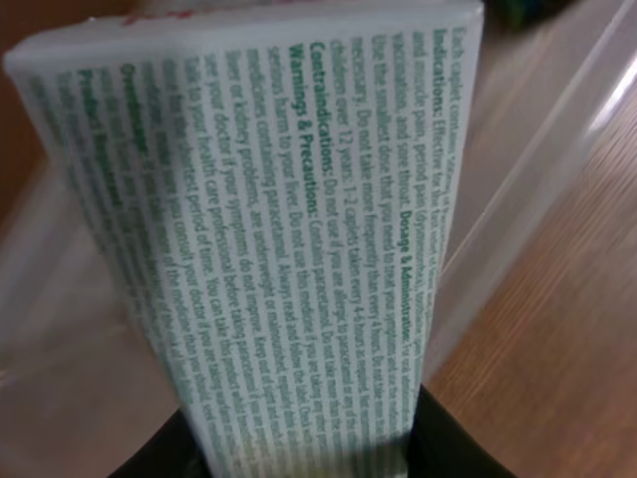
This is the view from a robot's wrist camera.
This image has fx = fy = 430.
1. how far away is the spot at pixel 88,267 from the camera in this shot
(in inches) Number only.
10.1
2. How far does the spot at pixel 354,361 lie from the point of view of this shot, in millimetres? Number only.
64
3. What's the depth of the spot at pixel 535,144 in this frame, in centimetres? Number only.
24.5
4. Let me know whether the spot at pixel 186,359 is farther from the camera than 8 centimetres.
No.
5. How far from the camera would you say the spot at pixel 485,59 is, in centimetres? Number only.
24.6
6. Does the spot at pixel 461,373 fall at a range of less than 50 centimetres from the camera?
Yes.
